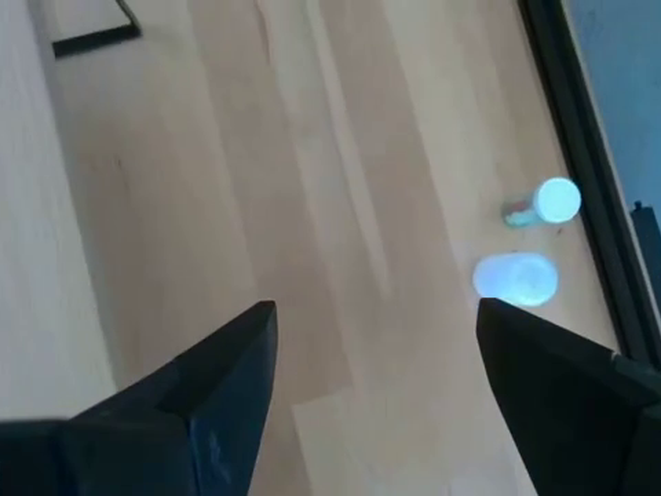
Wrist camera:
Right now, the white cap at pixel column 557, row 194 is 202 millimetres from the gripper tips.
